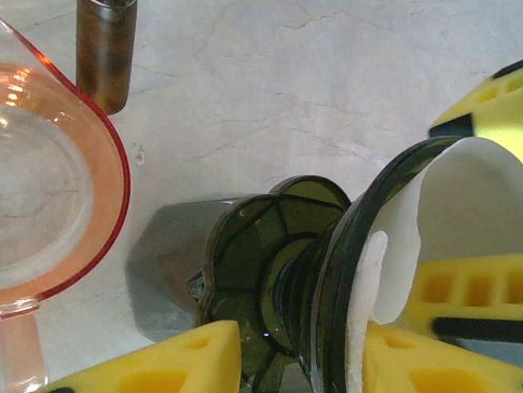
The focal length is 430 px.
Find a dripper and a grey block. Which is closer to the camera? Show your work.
Dripper: at (279, 290), depth ≈ 15.7 cm
Grey block: at (165, 268), depth ≈ 23.9 cm
Depths: 15.7 < 23.9
Closer to the camera: dripper
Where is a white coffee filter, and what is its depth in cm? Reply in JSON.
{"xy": [472, 203], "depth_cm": 13.6}
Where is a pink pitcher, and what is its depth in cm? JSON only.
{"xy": [19, 193], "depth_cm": 20.0}
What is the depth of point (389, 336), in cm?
8.0
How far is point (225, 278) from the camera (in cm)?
15.2
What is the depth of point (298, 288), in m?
0.136
